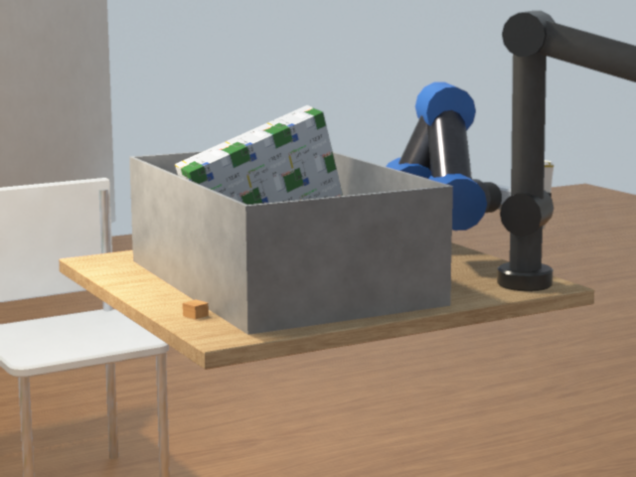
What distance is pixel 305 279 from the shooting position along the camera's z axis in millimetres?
2201

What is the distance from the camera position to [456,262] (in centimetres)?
267.1

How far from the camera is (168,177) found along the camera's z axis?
2449mm

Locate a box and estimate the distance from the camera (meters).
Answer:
(270, 162), 2.470 meters

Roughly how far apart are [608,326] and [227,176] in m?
3.159

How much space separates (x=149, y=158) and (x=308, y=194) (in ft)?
1.180

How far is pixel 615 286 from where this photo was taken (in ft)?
19.259

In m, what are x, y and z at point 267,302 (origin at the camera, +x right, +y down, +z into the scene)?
(-0.084, 0.108, 2.177)

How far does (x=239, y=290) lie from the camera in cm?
218.3

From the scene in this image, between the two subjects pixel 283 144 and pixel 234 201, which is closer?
pixel 234 201

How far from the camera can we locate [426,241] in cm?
229.6

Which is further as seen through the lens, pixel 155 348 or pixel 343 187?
pixel 155 348

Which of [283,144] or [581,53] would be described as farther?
[283,144]

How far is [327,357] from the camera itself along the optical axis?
4860 mm

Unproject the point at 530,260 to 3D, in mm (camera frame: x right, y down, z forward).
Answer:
(401, 42, 2448)

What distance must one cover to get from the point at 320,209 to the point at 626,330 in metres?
3.271

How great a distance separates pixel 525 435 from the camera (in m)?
4.060

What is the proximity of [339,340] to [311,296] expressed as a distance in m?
0.089
